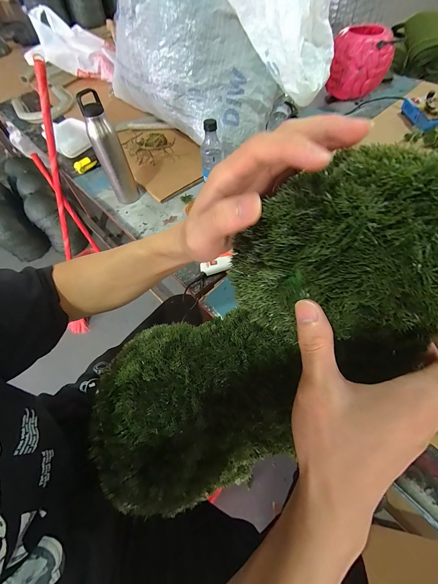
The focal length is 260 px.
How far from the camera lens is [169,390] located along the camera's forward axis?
0.984 feet

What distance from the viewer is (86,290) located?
1.047 feet

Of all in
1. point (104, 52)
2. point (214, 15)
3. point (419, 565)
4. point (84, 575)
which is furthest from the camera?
point (104, 52)

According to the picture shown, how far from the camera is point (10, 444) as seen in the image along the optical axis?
0.882ft

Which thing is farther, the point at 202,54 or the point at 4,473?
the point at 202,54

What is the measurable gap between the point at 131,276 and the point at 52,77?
1.543 meters

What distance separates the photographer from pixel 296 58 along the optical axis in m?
0.540

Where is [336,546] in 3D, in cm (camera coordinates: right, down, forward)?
(6.9, 14.8, 15.0)

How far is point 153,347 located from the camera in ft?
1.144

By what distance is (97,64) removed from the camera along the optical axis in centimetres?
114.3

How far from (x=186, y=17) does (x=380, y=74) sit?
2.220ft

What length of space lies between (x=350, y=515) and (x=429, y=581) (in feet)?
3.140

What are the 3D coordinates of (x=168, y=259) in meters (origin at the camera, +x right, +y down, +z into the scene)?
(-0.054, -0.034, 0.274)

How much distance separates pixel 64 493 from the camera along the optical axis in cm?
34.0

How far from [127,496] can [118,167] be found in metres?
0.634

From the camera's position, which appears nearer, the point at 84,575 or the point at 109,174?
the point at 84,575

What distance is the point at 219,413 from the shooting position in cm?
28.2

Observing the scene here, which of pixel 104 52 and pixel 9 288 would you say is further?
pixel 104 52

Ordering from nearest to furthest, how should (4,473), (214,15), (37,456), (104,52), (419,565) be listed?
(4,473) → (37,456) → (214,15) → (419,565) → (104,52)

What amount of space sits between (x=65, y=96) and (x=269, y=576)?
1.705 meters

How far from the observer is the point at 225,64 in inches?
24.94

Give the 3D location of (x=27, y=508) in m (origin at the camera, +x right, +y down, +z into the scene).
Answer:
(-0.197, 0.223, 0.266)

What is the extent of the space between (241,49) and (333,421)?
0.822m
